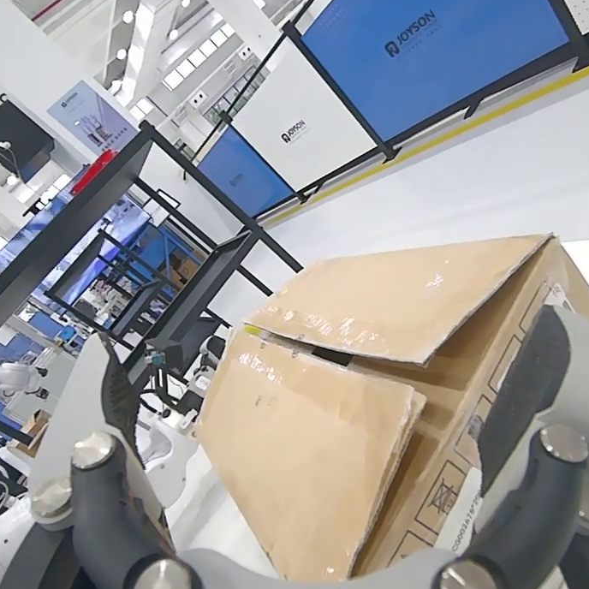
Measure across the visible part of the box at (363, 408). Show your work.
Real size: about 25.0 cm
Edges: (251, 526), (530, 236)
Size in pixels = sqrt((530 - 251)^2 + (526 - 236)^2) = 402 px
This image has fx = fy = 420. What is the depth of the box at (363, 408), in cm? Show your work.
Distance from the camera = focal length * real size / size in pixels = 420 * 25.0 / 402 = 26.1 cm
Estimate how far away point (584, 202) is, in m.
1.376
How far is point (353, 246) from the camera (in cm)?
250.6
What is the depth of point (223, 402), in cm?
41.2
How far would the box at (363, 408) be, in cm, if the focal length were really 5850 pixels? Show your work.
Distance from the camera = focal length * real size / size in pixels = 5850 * 25.0 / 402 = 363.8 cm
